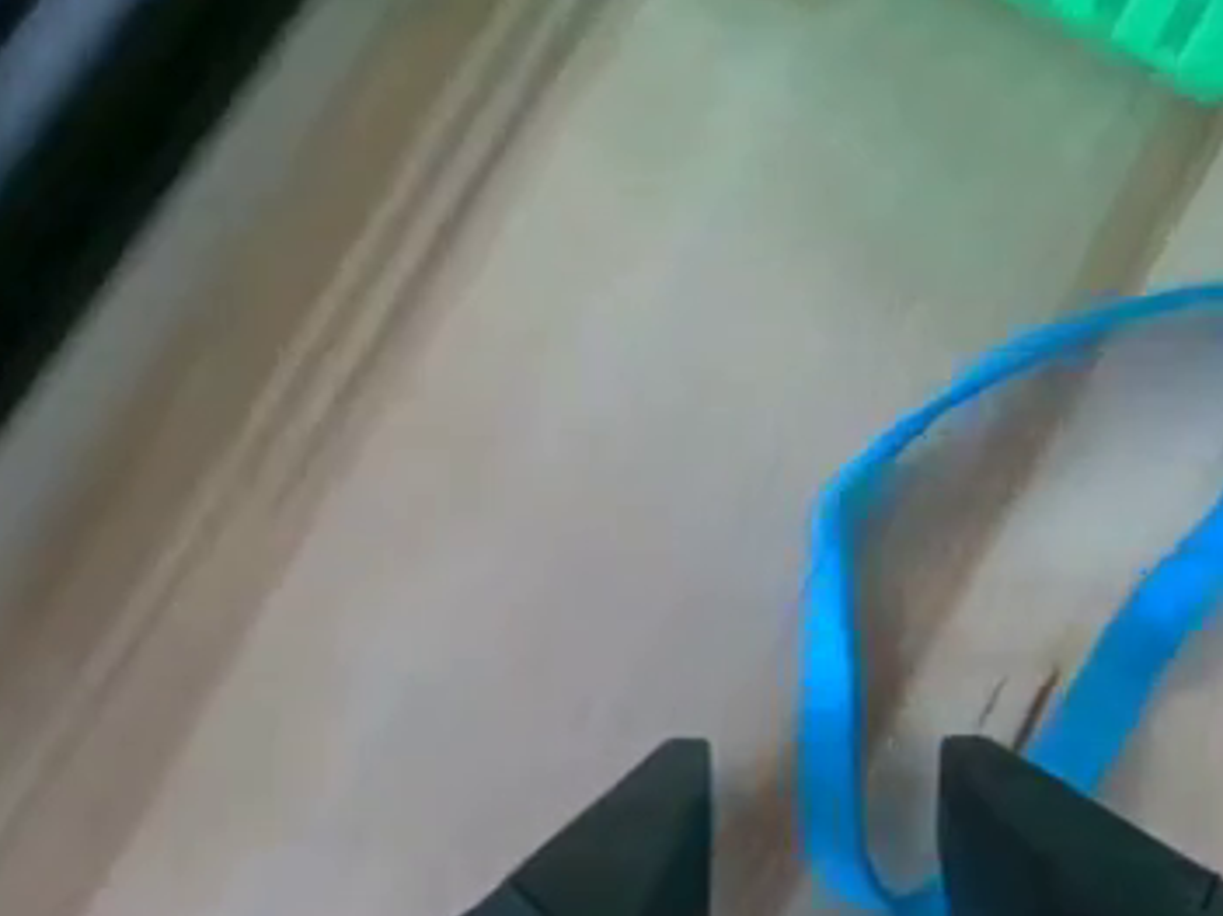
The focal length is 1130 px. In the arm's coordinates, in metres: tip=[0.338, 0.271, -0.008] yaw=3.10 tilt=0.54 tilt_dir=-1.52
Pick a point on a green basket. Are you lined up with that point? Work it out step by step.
Green basket: at (1210, 19)
Where the gripper would land: (839, 794)
Offset right in the picture ≈ 0.035 m
Offset up in the picture ≈ 0.069 m
Picture right, in the arm's axes = (cos(yaw), sin(yaw)) = (cos(3.10), sin(3.10)) = (-0.999, 0.042)
Picture up, in the arm's axes = (-sin(yaw), cos(yaw)) = (-0.042, -0.999)
Move = offset right · picture right + offset up · picture up = 0.035 · (-0.999, 0.042) + 0.069 · (-0.042, -0.999) = (-0.038, -0.067) m
Target = tip + move = (0.338, 0.271) + (-0.038, -0.067) = (0.300, 0.204) m
Length of the move = √((-0.038)² + (-0.067)²) = 0.077 m
Lined up (within 0.02 m)? 0.077 ≥ 0.02, so no
